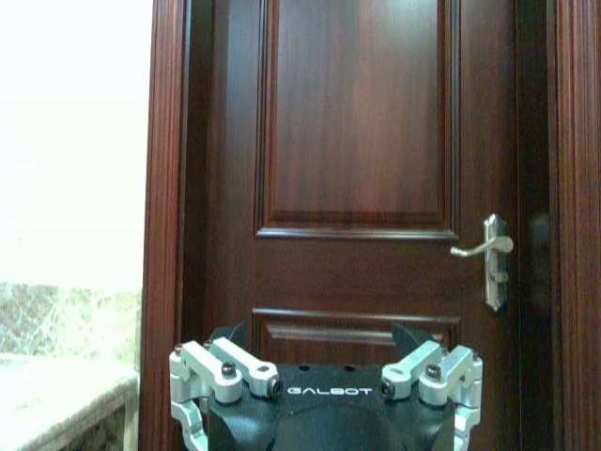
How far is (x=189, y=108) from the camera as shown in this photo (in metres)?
0.64

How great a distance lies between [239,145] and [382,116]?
13.17 inches

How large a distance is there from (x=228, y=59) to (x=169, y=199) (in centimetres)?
30.4

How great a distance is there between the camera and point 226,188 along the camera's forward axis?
0.72m

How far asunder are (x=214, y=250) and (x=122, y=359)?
24.7 centimetres

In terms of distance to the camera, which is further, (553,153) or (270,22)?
(270,22)

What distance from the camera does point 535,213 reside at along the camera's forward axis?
59.2 centimetres

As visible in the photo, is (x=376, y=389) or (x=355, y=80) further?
(x=355, y=80)

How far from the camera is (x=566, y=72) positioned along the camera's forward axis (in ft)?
1.78

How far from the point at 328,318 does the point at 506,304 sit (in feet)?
1.23

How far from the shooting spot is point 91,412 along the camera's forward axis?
1.587 feet

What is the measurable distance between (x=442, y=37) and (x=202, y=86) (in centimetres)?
54.8

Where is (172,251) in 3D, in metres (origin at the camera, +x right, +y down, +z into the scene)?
(-0.269, 0.033, 0.613)

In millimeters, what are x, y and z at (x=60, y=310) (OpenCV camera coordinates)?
(-515, 128, 634)

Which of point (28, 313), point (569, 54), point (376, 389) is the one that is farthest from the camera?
point (28, 313)

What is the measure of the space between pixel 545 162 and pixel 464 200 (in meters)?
0.15

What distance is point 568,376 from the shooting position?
1.714ft

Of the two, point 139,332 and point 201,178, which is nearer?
point 139,332

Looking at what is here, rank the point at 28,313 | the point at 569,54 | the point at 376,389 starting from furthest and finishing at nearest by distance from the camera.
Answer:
the point at 28,313
the point at 569,54
the point at 376,389

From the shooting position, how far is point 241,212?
2.351 ft

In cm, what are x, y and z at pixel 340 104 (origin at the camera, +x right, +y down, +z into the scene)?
(7.9, -21.5, 70.5)

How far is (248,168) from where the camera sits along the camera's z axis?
720 millimetres

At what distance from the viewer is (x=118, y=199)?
25.58 inches
